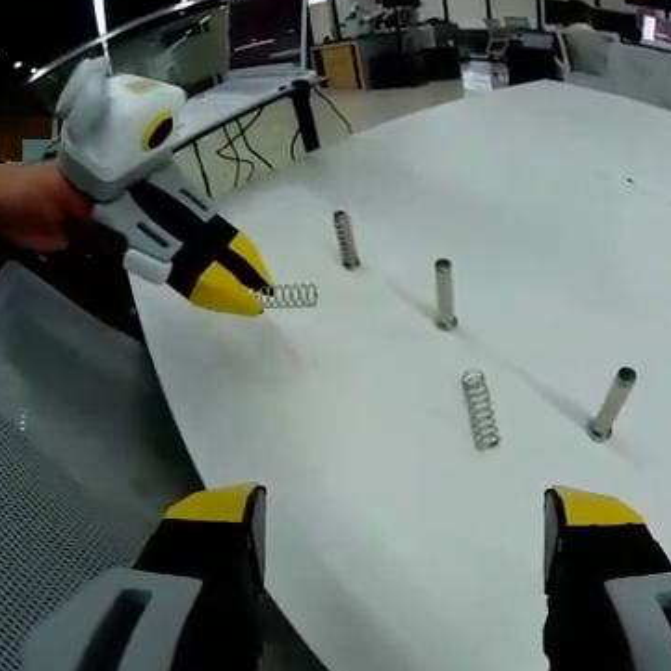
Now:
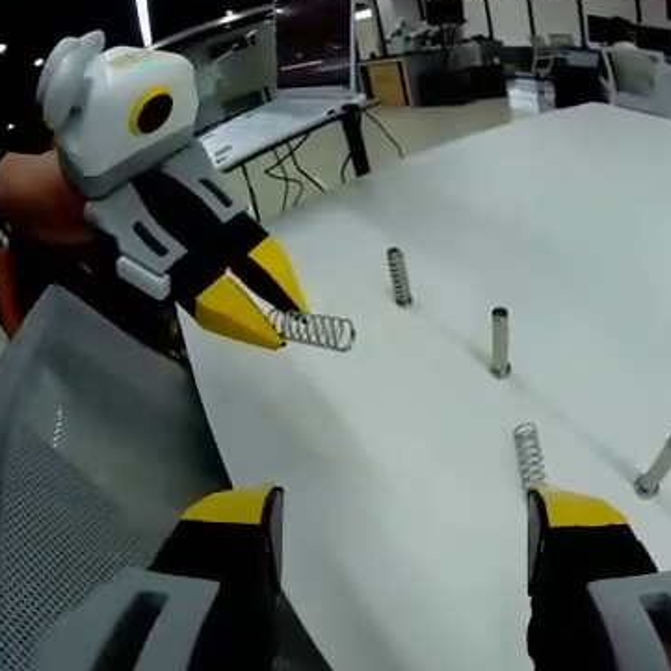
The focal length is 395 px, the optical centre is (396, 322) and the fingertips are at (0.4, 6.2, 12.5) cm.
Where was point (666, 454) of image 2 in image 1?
[614, 393]
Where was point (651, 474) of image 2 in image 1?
[602, 417]
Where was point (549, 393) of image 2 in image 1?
[495, 341]
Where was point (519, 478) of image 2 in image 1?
[469, 424]
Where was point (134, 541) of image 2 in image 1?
[93, 512]
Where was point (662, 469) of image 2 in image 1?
[612, 410]
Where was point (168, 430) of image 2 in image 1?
[123, 400]
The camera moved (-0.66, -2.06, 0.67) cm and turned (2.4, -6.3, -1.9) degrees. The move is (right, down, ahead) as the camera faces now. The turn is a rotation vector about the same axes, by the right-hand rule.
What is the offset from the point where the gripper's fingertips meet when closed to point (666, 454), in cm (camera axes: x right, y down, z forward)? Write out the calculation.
In image 1: (614, 393)
Lens distortion: too large to triangulate
Depth ~ 16.6 cm
Right of the camera ~ 14.4 cm
Down from the camera ~ 7.1 cm
From the fingertips = (right, down, depth) - fingertips = (14.4, 7.1, 16.6) - (0.4, 6.2, 12.5) = (14.0, 0.9, 4.1) cm
Would closing now pinch that exact spot? no
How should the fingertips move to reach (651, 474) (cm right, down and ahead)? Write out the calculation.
In image 1: (602, 417)
Lens distortion: too large to triangulate
Depth ~ 18.2 cm
Right of the camera ~ 14.8 cm
Down from the camera ~ 8.9 cm
From the fingertips = (right, down, depth) - fingertips = (14.8, 8.9, 18.2) - (0.4, 6.2, 12.5) = (14.4, 2.7, 5.7) cm
Would closing now pinch that exact spot? no
